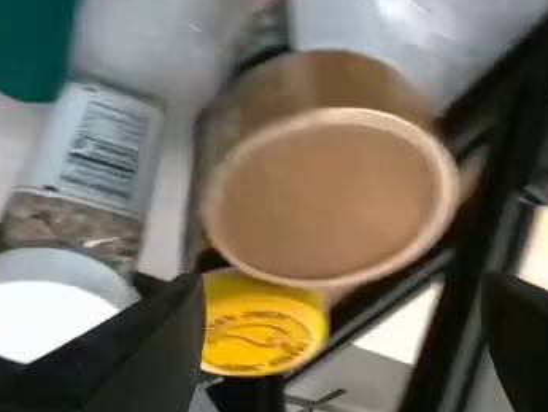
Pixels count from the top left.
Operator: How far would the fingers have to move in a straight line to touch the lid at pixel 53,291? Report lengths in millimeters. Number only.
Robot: 90
